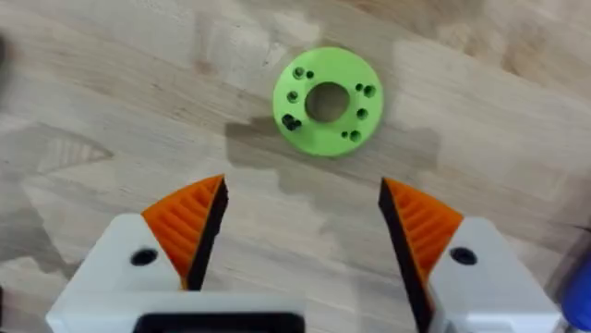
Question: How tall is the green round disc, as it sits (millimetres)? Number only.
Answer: 21

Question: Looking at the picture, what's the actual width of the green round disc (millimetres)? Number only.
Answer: 86

